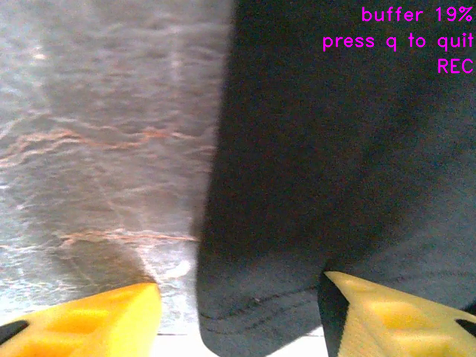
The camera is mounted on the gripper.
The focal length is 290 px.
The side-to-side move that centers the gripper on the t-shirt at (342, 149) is 1 in right.
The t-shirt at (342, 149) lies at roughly 3 in from the camera.
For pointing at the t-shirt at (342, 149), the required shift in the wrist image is up.
